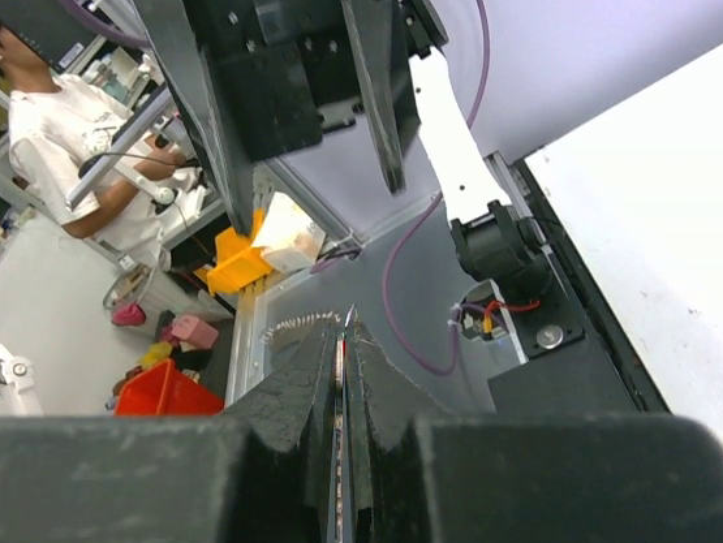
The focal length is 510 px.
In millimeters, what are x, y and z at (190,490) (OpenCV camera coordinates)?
(-10, 13, 31)

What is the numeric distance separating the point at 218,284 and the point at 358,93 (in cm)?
89.4

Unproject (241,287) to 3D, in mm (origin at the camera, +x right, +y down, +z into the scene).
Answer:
(-251, 33, 1073)

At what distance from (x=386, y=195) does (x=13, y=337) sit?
2048 mm

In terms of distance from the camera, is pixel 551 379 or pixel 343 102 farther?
pixel 551 379

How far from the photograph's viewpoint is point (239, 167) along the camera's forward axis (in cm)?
21.6

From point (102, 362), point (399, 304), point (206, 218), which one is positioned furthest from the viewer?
point (102, 362)

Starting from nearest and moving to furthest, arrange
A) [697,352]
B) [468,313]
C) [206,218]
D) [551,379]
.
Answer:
[697,352] → [551,379] → [468,313] → [206,218]

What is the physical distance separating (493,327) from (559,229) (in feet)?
0.54

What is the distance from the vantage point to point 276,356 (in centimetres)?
87.4

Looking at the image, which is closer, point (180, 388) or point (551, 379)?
point (551, 379)

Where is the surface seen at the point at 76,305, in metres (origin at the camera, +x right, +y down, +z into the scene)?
(-1.417, 0.168, 2.503)

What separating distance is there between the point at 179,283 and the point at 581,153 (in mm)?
2378

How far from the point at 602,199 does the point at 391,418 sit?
67.2 centimetres

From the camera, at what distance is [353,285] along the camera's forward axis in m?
0.86

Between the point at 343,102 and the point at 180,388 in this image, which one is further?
the point at 180,388

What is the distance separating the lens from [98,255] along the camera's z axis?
9.154 feet

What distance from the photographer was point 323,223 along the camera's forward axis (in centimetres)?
89.5

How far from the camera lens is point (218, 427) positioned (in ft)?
0.11

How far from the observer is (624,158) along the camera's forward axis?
0.68 metres

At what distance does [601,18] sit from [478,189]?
378mm

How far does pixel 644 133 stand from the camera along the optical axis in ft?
2.25

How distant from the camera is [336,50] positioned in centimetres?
23.2
